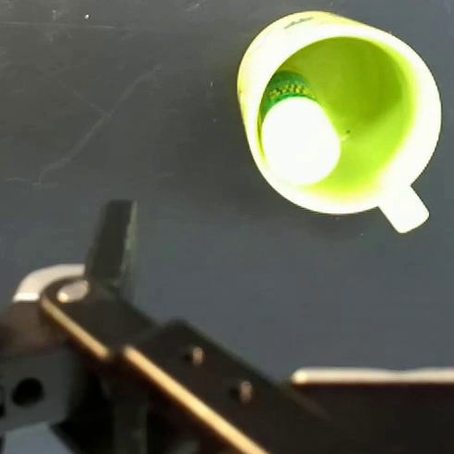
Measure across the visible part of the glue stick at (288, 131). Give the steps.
Real size ~ 3.1 cm
Endpoints: (261, 145), (326, 112)
Size in pixels = sqrt((326 - 261)**2 + (145 - 112)**2) = 73 px
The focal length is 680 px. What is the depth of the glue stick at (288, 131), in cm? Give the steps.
Distance = focal length * real size / size in pixels = 680 * 3.1 / 73 = 28.9 cm
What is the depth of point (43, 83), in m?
0.396
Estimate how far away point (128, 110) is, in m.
0.401
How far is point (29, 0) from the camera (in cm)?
38.3
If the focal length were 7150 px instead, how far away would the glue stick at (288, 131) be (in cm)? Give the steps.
Distance = focal length * real size / size in pixels = 7150 * 3.1 / 73 = 303.6 cm
